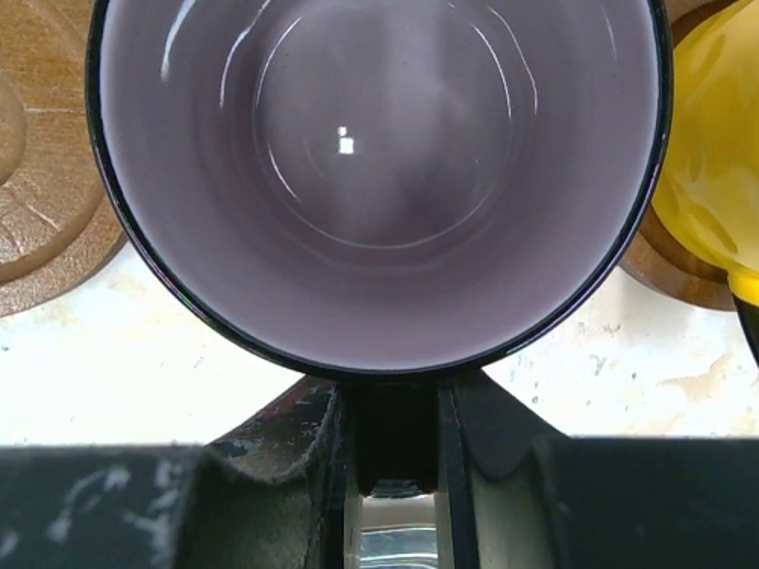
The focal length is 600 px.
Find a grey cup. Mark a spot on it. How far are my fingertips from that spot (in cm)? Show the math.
Where the fingertips would meet: pixel (404, 336), depth: about 14.9 cm
Grey cup: pixel (377, 103), depth: about 13.4 cm
Forward = object depth - fingertip depth = 13.4 - 14.9 = -1.5 cm
Right of the fingertips: about -0.6 cm
Down from the fingertips: about -5.4 cm
Total distance = sqrt(forward^2 + right^2 + down^2) = sqrt((-1.5)^2 + (-0.6)^2 + (-5.4)^2) = 5.6 cm
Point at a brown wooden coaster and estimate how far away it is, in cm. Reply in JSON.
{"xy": [28, 224], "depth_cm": 16.6}
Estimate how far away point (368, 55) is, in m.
0.132
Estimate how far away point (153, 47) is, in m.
0.096
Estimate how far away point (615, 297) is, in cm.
20.1
